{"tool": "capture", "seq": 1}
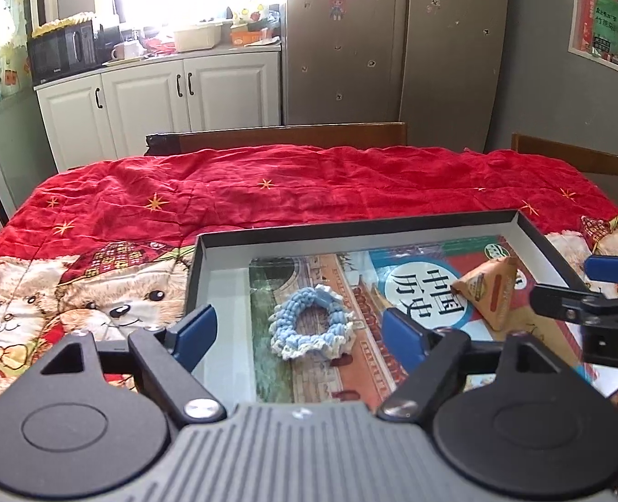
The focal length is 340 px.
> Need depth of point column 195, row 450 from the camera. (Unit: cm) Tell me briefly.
Depth: 4.9 cm.
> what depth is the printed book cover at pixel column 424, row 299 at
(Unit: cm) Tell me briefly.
Looks like 26.5 cm.
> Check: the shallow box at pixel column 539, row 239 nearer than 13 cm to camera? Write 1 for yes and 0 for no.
0
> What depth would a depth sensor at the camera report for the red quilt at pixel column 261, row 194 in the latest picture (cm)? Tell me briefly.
Maybe 37.9 cm.
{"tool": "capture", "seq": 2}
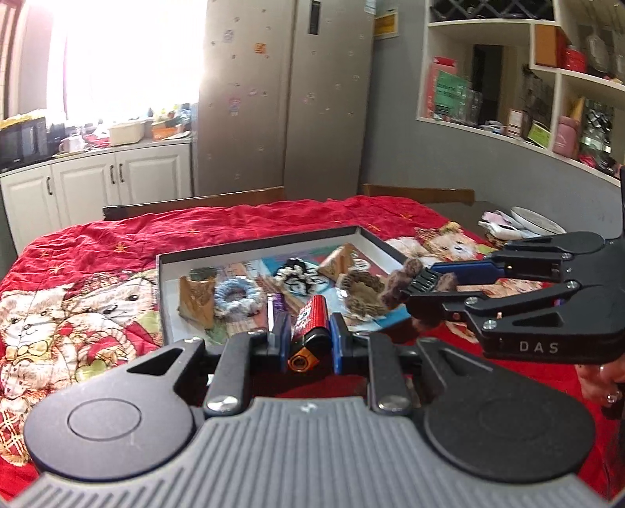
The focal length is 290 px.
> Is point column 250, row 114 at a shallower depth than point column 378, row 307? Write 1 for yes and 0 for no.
0
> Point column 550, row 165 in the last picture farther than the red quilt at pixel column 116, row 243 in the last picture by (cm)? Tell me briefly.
31.7 cm behind.
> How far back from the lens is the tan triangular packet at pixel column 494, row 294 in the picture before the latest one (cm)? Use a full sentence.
The tan triangular packet at pixel column 494, row 294 in the picture before the latest one sits about 23.4 cm away.
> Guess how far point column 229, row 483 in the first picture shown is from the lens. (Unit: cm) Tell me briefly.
4.2 cm or so.
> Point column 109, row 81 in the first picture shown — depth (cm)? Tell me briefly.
It's about 131.4 cm away.
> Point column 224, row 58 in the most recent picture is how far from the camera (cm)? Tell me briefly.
It's roughly 106.4 cm from the lens.
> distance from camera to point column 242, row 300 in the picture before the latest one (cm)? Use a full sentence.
The camera is 26.2 cm from point column 242, row 300 in the picture before the latest one.
